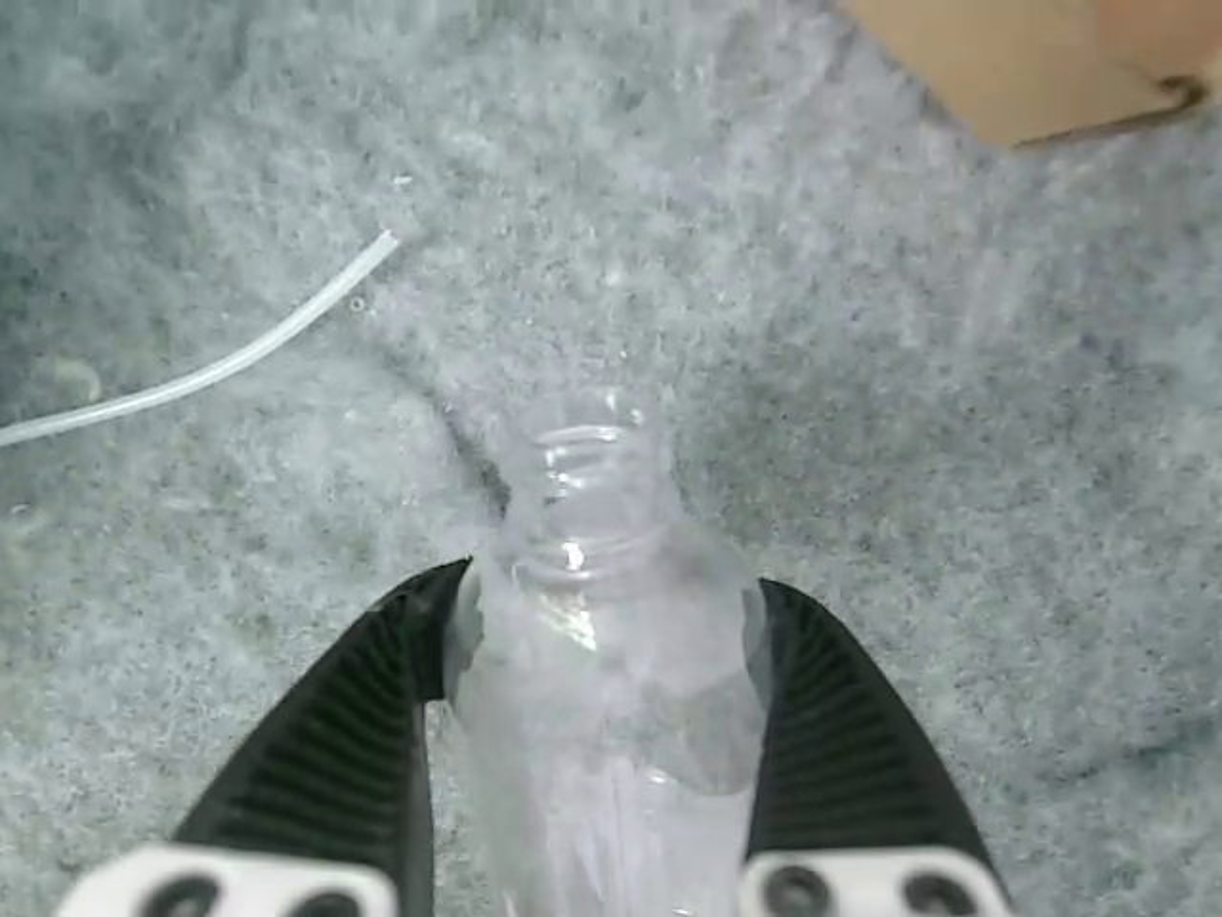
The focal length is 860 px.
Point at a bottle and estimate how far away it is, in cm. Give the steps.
Location: (608, 679)
Edge pixels: (445, 653), (768, 653)
Size in the image = 768 − 445 = 323 px
Actual size ≈ 4.4 cm
Depth = focal length × actual size ÷ size in the image = 860 × 4.4 ÷ 323 = 11.7 cm
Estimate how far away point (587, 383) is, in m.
0.166
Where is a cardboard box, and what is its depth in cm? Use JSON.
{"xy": [1020, 67], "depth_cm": 12.3}
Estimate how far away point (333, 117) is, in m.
0.153
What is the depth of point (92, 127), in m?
0.153
